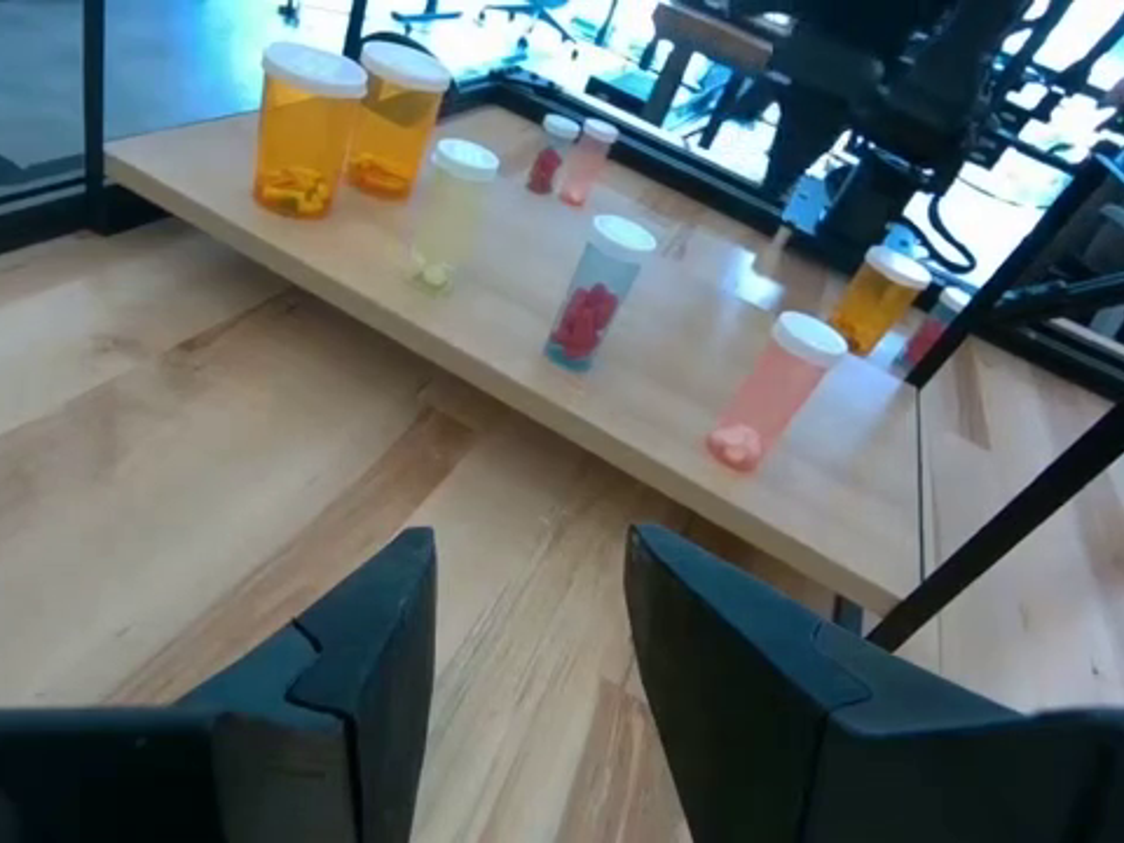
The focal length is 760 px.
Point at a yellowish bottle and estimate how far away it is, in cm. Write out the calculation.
Position in the image: (317, 80)
Edge pixels: (273, 211), (320, 52)
Size in the image = √((320 − 273)² + (211 − 52)²) = 166 px
Real size ≈ 7.1 cm
Depth = focal length × real size / size in the image = 760 × 7.1 / 166 = 32.5 cm
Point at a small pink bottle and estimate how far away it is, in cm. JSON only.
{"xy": [586, 160], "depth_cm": 59.1}
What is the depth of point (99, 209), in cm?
36.8
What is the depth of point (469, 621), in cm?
26.4
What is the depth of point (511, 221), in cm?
42.2
